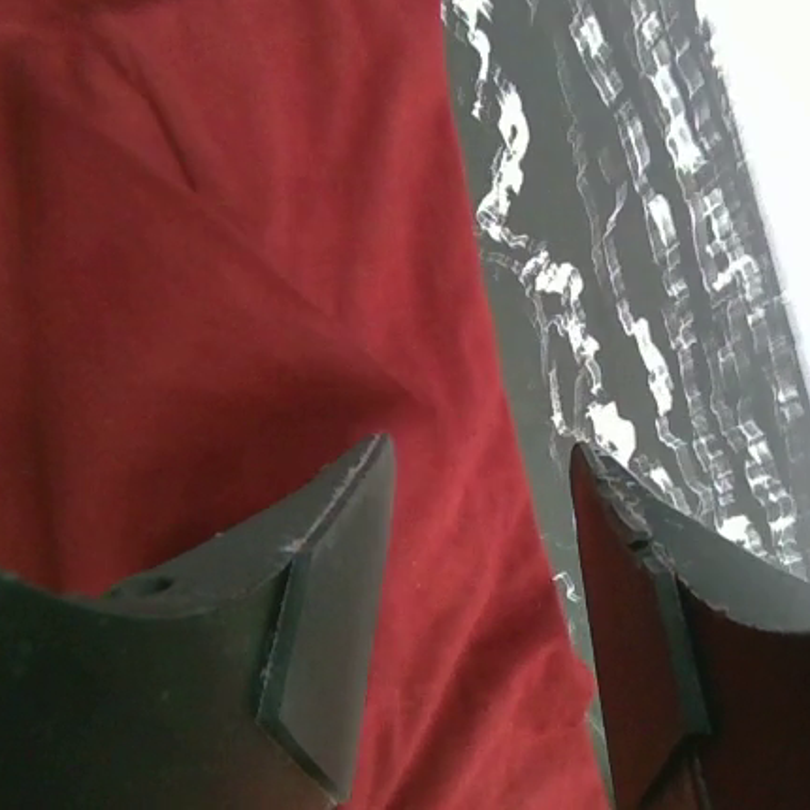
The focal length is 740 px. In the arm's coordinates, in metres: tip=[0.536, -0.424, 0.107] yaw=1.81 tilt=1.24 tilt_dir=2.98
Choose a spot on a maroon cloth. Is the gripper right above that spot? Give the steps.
Maroon cloth: at (183, 268)
Spot straight below the gripper: (275, 468)
Offset right in the image ≈ -0.030 m
Offset up in the image ≈ 0.050 m
Image right, in the arm's axes = (cos(yaw), sin(yaw)) = (cos(1.81), sin(1.81)) = (-0.237, 0.972)
Image up, in the arm's axes = (-sin(yaw), cos(yaw)) = (-0.972, -0.237)
Move = offset right × image right + offset up × image up = -0.030 × (-0.237, 0.972) + 0.050 × (-0.972, -0.237) = (-0.041, -0.041) m
Target = tip + move = (0.536, -0.424) + (-0.041, -0.041) = (0.495, -0.465) m
Length of the move = √((-0.041)² + (-0.041)²) = 0.058 m
Lined up (within 0.02 m)? 0.058 ≥ 0.02, so no
